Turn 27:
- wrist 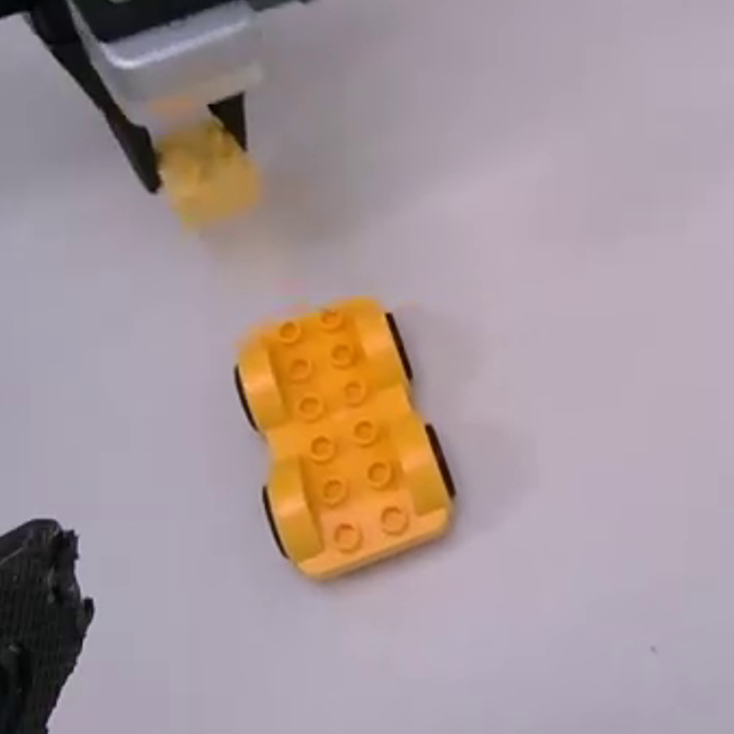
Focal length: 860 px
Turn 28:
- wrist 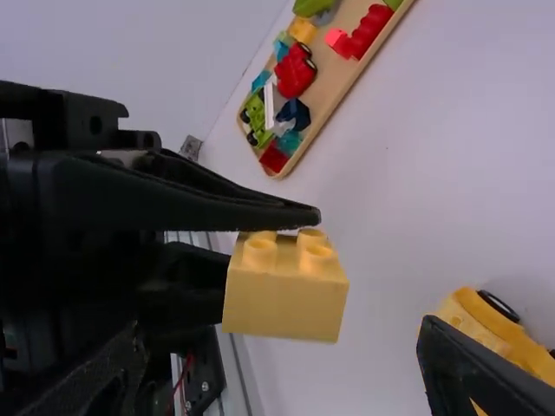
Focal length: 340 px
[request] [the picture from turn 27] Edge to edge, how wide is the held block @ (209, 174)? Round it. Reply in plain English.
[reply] That'd be about 3 cm.
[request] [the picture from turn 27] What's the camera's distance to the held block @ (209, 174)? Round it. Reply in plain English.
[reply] It's roughly 32 cm from the lens.
